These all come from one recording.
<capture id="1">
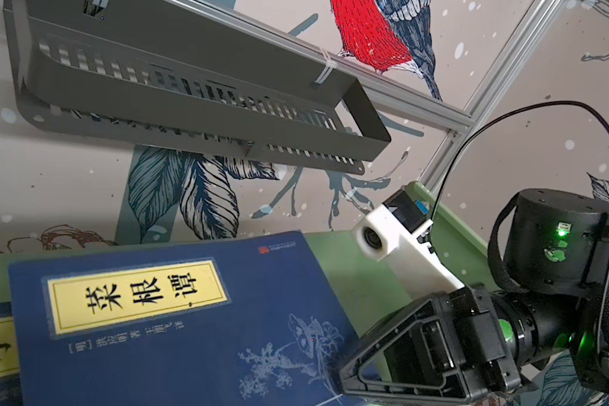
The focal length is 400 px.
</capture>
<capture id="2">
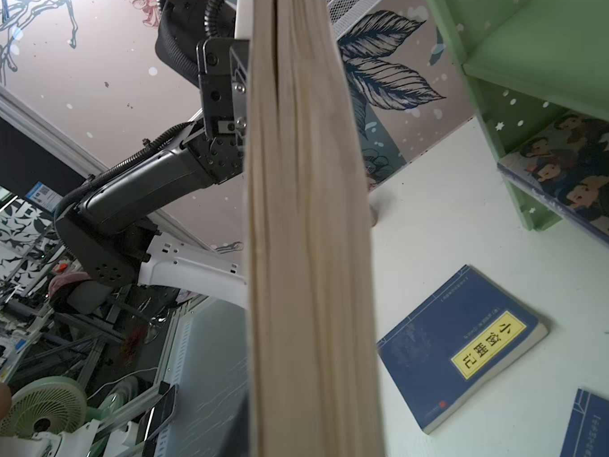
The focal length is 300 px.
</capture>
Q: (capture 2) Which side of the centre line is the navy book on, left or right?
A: right
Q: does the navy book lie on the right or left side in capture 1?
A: left
